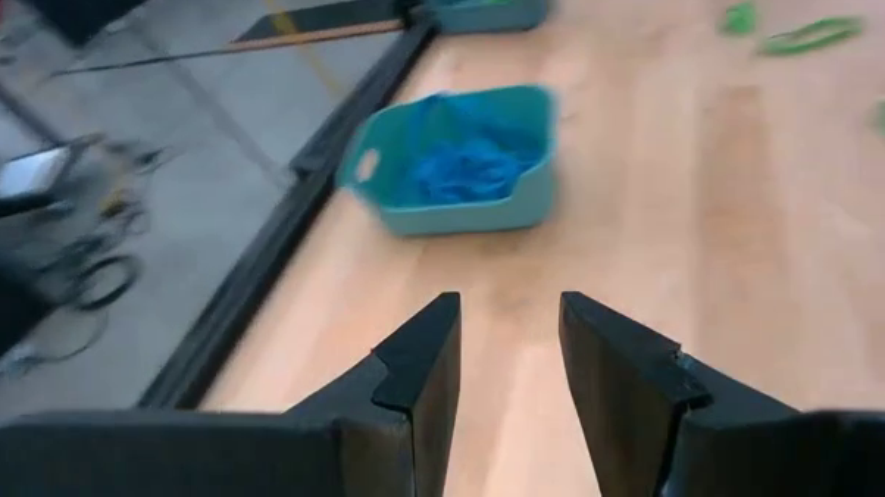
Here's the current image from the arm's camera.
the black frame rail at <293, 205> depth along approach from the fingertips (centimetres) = 30.9
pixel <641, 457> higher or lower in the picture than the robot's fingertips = lower
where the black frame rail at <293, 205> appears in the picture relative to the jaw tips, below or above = above
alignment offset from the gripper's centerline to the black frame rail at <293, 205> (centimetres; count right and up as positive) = [-16.9, -6.2]
